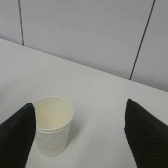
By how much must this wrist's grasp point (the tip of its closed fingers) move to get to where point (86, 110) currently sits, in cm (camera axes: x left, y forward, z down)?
(-0.8, 28.5, 4.2)

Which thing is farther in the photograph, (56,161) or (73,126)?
(73,126)

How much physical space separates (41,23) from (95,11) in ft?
0.644

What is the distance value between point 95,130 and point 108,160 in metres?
0.066

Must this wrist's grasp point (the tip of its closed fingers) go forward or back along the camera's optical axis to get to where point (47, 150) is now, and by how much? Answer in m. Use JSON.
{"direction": "forward", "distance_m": 0.172}

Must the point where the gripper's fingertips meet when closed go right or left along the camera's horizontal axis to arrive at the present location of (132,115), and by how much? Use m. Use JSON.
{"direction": "right", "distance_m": 0.032}

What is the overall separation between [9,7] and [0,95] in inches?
13.15

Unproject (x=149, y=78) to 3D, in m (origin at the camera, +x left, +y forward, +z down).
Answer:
(-0.195, 0.518, -0.017)

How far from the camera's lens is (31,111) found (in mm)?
109

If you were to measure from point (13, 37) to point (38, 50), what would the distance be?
0.116 m

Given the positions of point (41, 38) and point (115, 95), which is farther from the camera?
point (41, 38)

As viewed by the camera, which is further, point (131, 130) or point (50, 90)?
point (50, 90)

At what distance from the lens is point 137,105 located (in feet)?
0.368

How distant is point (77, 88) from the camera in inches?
18.53

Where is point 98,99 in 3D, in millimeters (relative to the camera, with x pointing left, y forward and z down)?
(-38, 441, 41)

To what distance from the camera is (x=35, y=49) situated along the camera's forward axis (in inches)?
25.06

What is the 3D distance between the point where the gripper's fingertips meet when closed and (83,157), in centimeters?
22.3

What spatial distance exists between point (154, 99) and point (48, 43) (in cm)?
38.8

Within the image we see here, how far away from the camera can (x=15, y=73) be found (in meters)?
0.499

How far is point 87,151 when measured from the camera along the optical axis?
325 millimetres

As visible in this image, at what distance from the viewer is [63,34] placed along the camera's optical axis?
21.73 inches

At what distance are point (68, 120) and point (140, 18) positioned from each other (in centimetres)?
32.2

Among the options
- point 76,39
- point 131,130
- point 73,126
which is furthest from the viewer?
point 76,39

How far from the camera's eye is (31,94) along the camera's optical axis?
433 millimetres

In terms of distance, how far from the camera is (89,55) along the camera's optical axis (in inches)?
21.91

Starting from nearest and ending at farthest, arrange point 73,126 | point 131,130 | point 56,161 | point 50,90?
point 131,130, point 56,161, point 73,126, point 50,90

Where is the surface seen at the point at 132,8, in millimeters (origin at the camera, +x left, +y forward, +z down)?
(-120, 427, -189)
